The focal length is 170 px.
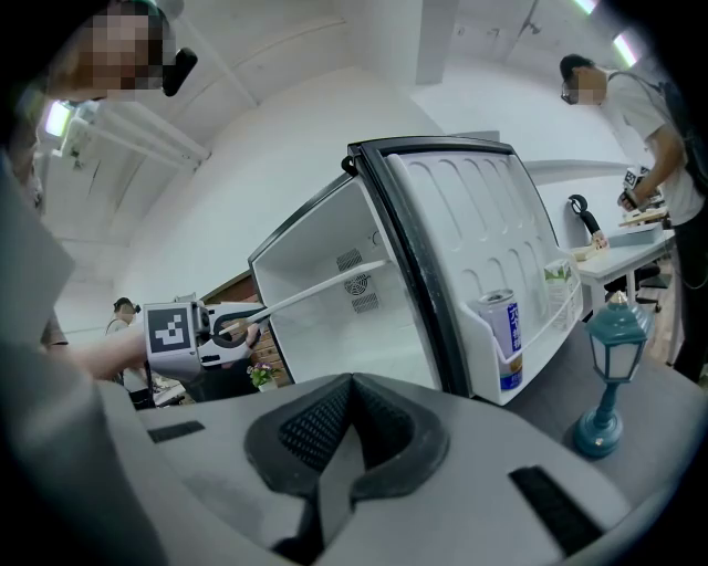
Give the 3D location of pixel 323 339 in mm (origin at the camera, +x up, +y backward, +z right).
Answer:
(-178, -551, -104)

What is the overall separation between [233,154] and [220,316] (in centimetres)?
167.2

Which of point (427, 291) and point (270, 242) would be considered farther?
point (270, 242)

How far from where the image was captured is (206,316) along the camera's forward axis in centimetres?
16.4

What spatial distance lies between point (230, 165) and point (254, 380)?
1.607m

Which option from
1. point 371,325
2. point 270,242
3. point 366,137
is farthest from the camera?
point 366,137

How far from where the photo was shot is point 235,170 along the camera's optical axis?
101.0cm

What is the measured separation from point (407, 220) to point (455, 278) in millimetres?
93

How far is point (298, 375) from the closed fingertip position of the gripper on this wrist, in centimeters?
40.3

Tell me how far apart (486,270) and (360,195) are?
252 millimetres

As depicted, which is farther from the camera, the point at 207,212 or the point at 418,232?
the point at 207,212

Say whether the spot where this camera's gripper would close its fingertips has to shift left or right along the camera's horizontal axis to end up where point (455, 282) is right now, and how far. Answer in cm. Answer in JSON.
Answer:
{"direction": "right", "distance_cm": 13.3}

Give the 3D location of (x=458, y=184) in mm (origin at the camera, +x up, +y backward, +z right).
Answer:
(164, -213, 165)

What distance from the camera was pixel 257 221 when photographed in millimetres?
972

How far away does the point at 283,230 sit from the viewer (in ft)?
1.135

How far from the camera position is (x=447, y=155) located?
0.214 m

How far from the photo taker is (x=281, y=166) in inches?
37.13

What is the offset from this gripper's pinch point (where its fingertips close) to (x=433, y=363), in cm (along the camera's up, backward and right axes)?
(-5.0, -9.7, 11.4)

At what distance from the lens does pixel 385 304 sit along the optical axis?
481mm

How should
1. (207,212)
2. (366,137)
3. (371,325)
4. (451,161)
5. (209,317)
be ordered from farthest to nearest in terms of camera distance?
(207,212) > (366,137) > (371,325) > (451,161) > (209,317)

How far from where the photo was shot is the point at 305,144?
915mm

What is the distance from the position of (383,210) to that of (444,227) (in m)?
0.088

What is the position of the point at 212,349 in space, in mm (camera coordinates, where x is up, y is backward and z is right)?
(-69, -147, -157)

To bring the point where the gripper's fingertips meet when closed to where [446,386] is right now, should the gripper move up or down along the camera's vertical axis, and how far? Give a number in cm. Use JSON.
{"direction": "down", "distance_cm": 8.1}

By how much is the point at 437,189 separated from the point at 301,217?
0.253 m

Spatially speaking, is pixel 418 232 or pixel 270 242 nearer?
pixel 418 232

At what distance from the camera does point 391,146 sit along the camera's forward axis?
195 millimetres
